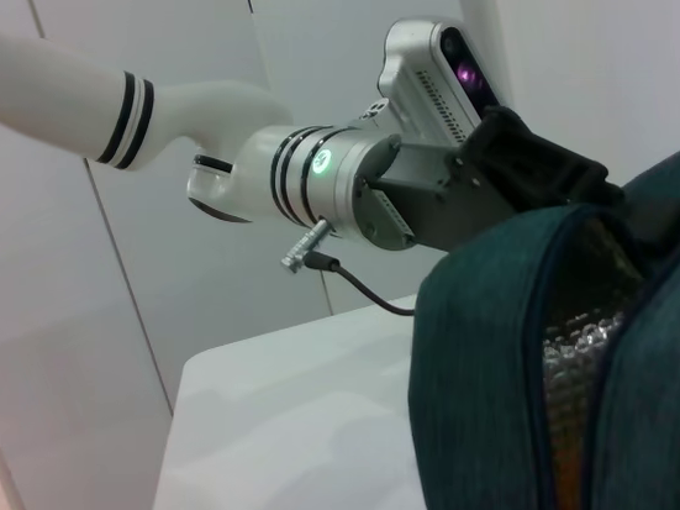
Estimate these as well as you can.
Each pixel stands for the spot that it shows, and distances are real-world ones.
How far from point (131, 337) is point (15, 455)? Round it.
Estimated: 1 ft.

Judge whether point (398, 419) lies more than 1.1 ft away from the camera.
yes

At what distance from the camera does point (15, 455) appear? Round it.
Maybe 5 ft.

